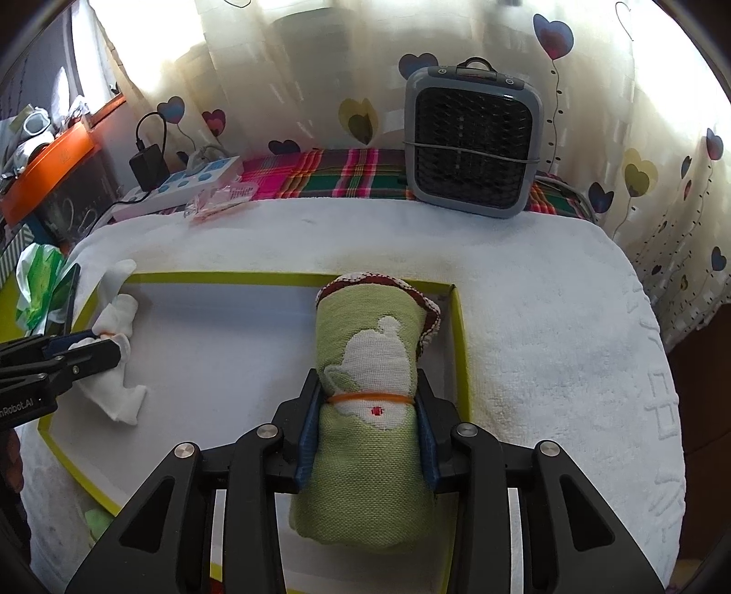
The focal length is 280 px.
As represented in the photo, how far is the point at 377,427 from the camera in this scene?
0.273 feet

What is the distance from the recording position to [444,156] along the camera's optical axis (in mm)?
202

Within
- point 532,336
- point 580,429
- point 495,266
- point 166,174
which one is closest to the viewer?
point 580,429

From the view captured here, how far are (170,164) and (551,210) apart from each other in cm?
56.0

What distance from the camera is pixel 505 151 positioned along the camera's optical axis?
0.176 metres

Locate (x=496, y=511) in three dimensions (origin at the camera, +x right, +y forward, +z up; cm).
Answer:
(3.0, 4.5, -4.6)

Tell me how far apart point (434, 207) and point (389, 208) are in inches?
1.64

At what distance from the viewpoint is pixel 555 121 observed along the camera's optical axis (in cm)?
24.7

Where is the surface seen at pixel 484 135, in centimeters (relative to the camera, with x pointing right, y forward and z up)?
(9.5, 17.5, 13.3)

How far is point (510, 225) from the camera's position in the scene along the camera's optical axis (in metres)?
0.217

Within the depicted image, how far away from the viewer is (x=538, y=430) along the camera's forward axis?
11.6 centimetres

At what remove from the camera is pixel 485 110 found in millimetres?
160

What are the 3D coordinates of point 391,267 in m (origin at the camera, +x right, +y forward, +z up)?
(0.019, 0.193, 0.027)

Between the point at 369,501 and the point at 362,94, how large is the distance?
38.3cm

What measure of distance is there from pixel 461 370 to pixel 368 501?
6.4cm

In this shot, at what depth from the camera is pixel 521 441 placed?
0.377 feet

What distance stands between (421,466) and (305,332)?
0.103m

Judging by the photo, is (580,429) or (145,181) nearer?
(580,429)

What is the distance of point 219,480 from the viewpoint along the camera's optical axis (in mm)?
62

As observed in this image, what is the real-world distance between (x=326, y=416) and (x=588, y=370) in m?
0.157

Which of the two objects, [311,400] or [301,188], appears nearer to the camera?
[311,400]

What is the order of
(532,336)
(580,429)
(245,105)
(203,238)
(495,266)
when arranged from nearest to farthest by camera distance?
(580,429) → (532,336) → (495,266) → (203,238) → (245,105)

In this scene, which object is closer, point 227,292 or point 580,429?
point 580,429
